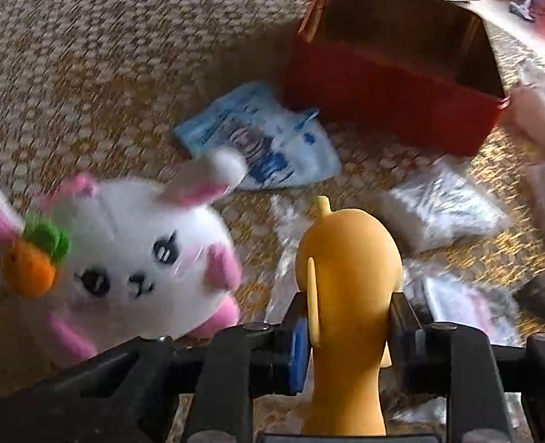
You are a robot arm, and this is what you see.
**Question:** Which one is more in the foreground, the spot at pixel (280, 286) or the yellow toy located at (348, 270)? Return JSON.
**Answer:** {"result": "yellow toy located at (348, 270)"}

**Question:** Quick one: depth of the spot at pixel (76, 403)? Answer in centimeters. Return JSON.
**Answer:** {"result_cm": 7.4}

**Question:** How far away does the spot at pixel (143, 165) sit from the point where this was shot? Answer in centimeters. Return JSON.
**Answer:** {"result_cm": 32.0}

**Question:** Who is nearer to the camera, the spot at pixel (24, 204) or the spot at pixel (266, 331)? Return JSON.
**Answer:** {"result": "spot at pixel (266, 331)"}

